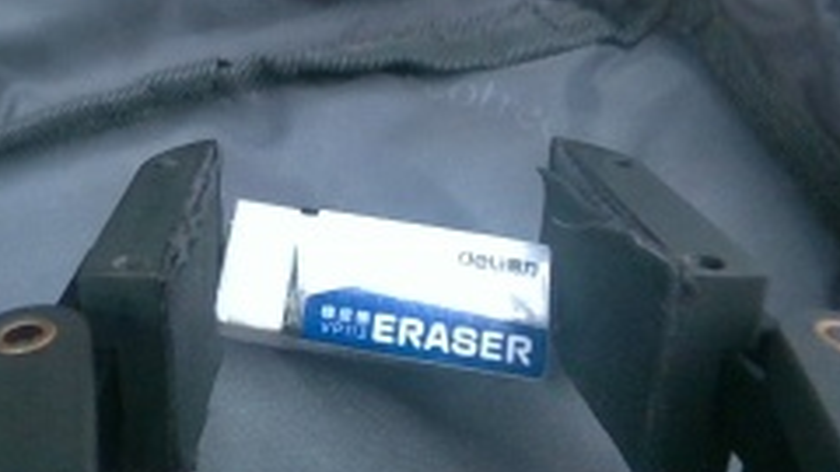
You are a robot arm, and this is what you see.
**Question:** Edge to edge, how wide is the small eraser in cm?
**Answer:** 1.6 centimetres.

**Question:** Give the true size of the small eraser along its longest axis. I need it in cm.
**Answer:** 3.8 centimetres.

